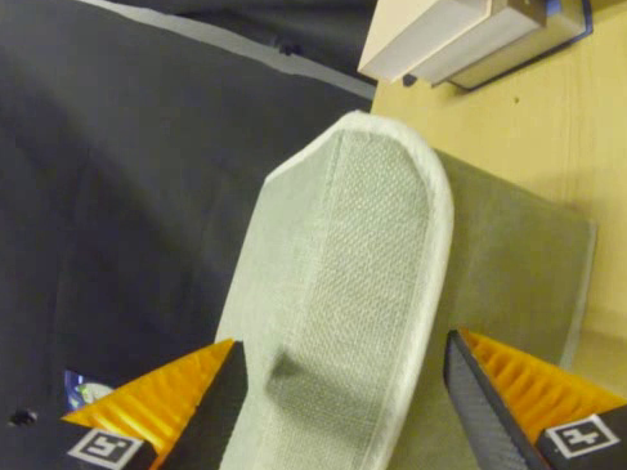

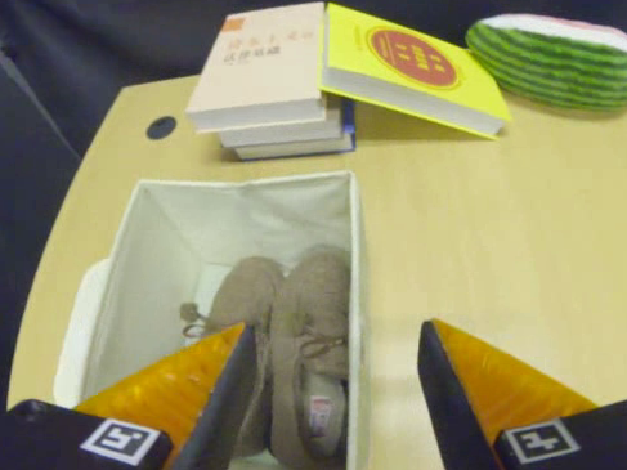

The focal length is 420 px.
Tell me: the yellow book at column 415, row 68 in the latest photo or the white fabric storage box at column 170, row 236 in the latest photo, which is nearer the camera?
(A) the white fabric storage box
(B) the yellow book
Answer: (A) the white fabric storage box
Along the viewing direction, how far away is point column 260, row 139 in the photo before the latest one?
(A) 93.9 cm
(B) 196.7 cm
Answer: (A) 93.9 cm
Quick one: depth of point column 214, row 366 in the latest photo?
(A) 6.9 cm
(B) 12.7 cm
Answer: (B) 12.7 cm
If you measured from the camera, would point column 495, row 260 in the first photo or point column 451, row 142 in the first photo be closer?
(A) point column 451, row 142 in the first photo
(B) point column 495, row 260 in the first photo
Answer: (B) point column 495, row 260 in the first photo
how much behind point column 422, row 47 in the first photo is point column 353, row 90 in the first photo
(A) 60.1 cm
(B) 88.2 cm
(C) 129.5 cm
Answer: (A) 60.1 cm
